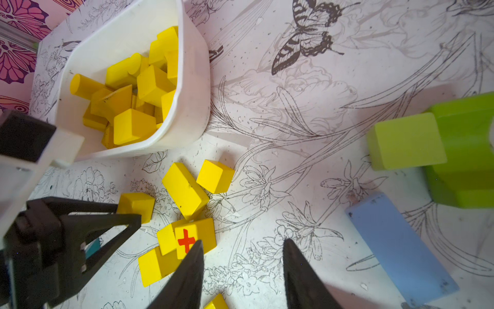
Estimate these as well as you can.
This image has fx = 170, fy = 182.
### In the photo, does the yellow block at (189, 196) sit to the right or to the left of the fingertips? Return JSON.
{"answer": "left"}

### Which direction, right or left, gets the yellow cube at (157, 265) over to the blue block at (421, 278)? Return JSON.
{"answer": "right"}

### To reach the yellow cube at (157, 265), which vertical direction in the picture must the yellow block at (189, 196) travel? Return JSON.
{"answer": "down"}

